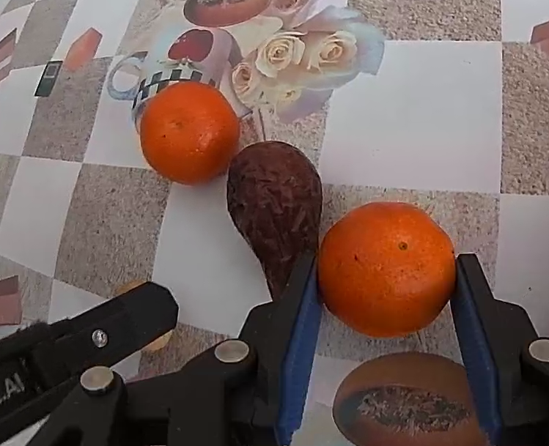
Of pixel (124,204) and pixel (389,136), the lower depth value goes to pixel (389,136).
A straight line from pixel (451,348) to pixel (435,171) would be 6.0 cm long.
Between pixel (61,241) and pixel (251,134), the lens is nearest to pixel (251,134).
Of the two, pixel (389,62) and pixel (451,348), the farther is pixel (389,62).
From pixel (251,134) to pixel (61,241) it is 11.6 cm.
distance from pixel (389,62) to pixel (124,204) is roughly 13.1 cm
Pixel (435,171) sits 14.5 cm from the camera.
